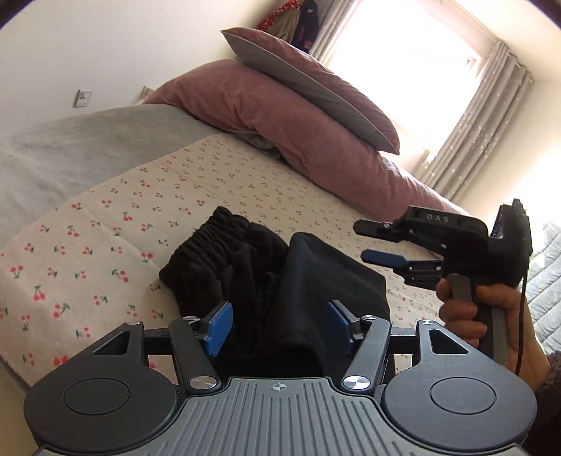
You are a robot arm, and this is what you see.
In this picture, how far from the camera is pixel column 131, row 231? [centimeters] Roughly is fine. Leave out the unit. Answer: 27
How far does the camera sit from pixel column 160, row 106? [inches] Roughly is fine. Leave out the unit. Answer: 24
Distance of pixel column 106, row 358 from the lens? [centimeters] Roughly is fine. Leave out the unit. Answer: 6
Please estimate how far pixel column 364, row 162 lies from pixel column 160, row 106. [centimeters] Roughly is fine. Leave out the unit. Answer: 60
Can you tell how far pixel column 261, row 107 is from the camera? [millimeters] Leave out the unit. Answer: 661
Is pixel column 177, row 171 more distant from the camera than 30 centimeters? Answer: yep
